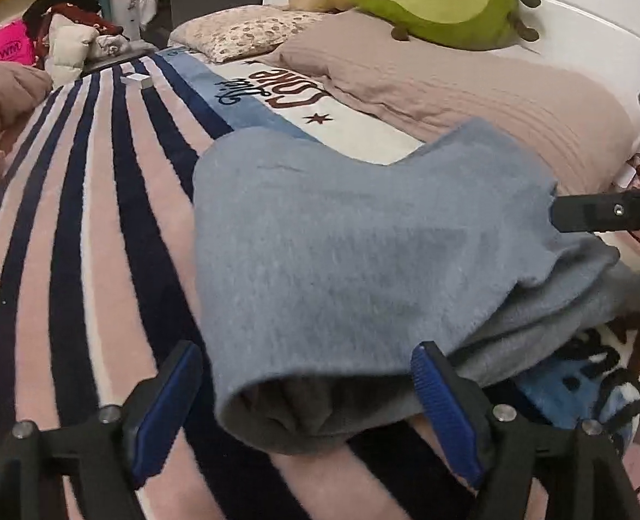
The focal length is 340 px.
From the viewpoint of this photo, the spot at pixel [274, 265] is 126 millimeters away.
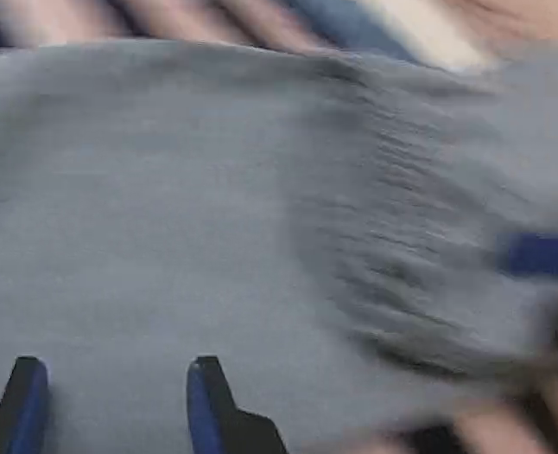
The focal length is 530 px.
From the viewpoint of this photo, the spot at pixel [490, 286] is 198 millimeters away.
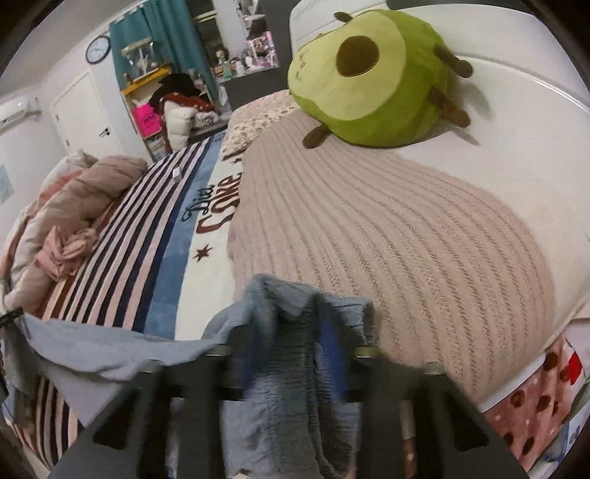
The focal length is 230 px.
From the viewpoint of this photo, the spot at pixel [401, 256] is 144 millimeters away.
